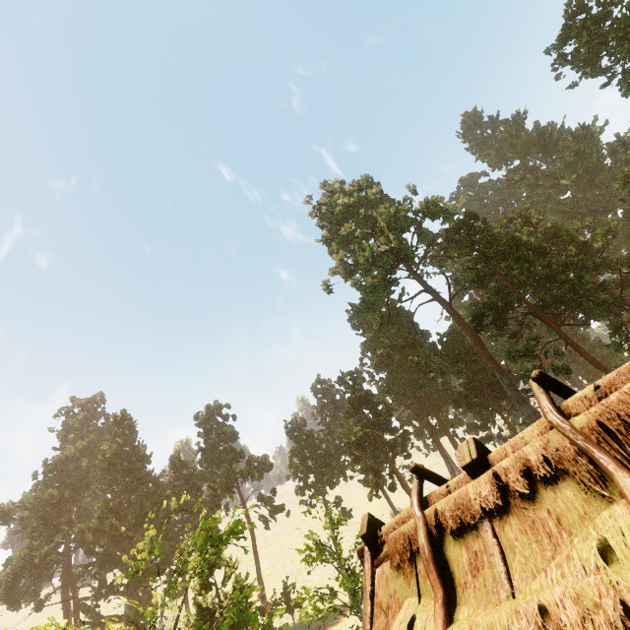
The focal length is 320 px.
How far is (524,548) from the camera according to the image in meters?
2.82

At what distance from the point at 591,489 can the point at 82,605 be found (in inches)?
1946

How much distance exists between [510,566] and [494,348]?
54260 mm

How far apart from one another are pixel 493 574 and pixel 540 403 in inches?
65.1

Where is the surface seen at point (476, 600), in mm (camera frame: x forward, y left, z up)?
(2891, -1486, -2624)

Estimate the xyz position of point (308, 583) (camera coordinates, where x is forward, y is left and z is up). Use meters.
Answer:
(49.56, 1.01, -42.21)

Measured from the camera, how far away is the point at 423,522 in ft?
12.2

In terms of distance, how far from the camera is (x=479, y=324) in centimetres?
3044

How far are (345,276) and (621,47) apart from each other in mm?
34463

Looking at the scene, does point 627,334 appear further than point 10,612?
No

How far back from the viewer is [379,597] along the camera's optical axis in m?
3.99

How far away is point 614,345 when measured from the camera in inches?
1045

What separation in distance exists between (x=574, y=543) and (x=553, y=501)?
1.17 ft

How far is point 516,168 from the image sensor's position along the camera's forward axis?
6888 cm

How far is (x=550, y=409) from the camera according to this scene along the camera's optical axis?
10.1 ft

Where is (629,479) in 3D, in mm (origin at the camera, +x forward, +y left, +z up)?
(2320, -2317, -1215)

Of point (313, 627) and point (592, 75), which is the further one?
point (313, 627)

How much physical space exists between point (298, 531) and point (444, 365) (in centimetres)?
5612

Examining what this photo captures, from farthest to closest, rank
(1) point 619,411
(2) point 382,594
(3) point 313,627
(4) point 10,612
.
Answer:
(4) point 10,612 → (3) point 313,627 → (2) point 382,594 → (1) point 619,411

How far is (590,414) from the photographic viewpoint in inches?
110

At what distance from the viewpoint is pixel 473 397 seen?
39844 millimetres

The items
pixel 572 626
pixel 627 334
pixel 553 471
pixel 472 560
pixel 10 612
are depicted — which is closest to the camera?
pixel 572 626

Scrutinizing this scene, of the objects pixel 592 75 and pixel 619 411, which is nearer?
pixel 619 411
